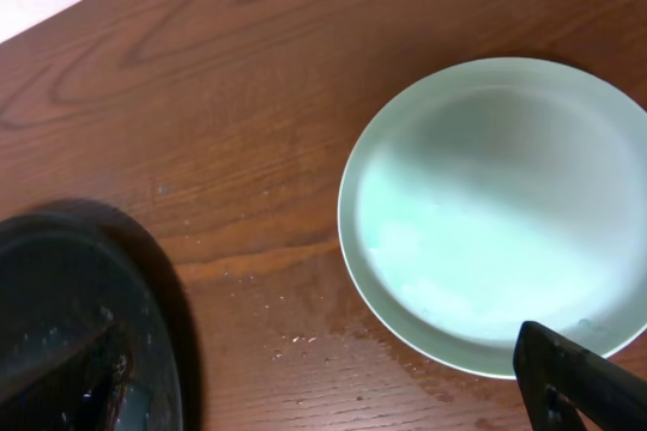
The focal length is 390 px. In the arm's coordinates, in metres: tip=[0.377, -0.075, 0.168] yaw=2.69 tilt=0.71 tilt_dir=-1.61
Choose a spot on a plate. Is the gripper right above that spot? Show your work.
Plate: at (515, 202)
Where the gripper would land: (400, 322)
Error right in the image ~ 0.072 m
Error up in the image ~ 0.074 m
Image right, in the arm's axes = (cos(yaw), sin(yaw)) = (cos(2.69), sin(2.69)) = (-0.900, 0.436)
Image up, in the arm's axes = (-sin(yaw), cos(yaw)) = (-0.436, -0.900)
Move = error right * image right + error up * image up = 0.072 * (-0.900, 0.436) + 0.074 * (-0.436, -0.900) = (-0.097, -0.035) m
Goal = tip + move = (0.377, -0.075) + (-0.097, -0.035) = (0.280, -0.110) m
Distance to move = sqrt((-0.097)**2 + (-0.035)**2) = 0.103 m
Lined up (within 0.02 m)? 0.103 >= 0.02, so no
